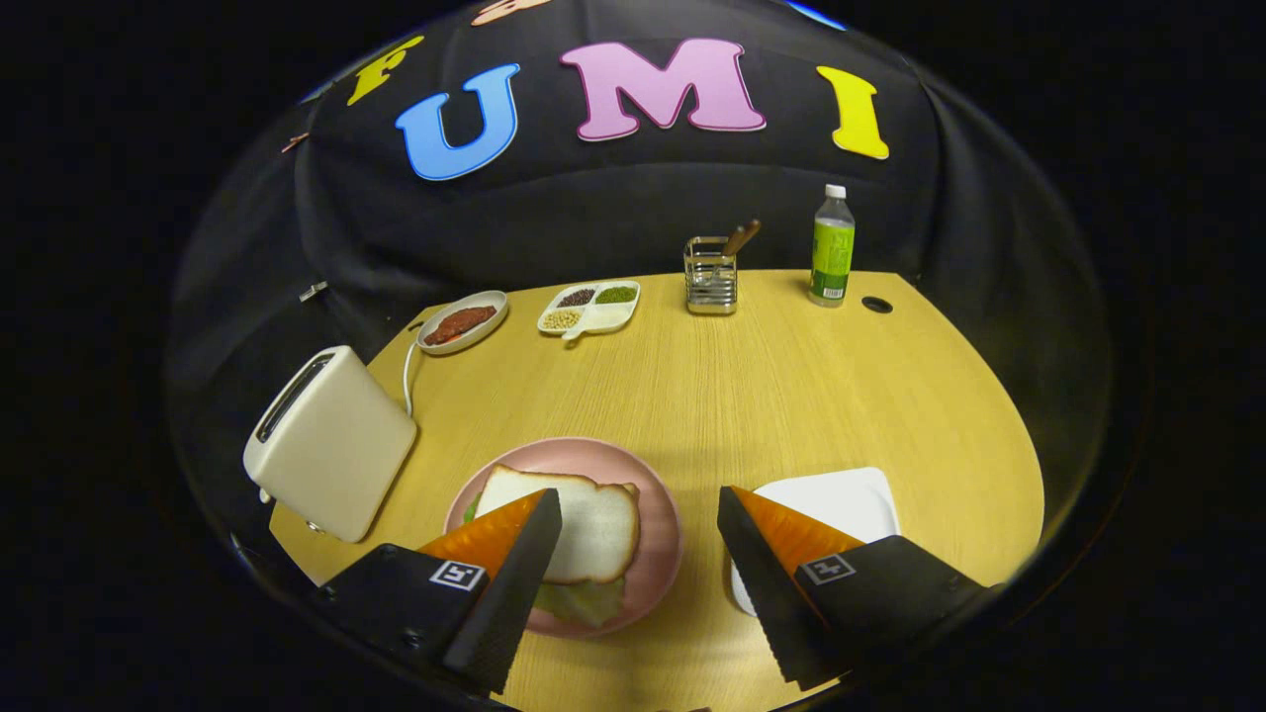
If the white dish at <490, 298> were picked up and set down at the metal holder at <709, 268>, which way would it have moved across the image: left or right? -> right
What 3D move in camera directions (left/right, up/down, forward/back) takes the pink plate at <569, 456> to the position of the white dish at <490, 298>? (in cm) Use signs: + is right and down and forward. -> (-25.8, -26.4, 34.2)
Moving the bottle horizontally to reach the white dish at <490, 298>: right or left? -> left
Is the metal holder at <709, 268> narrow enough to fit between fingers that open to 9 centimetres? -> yes
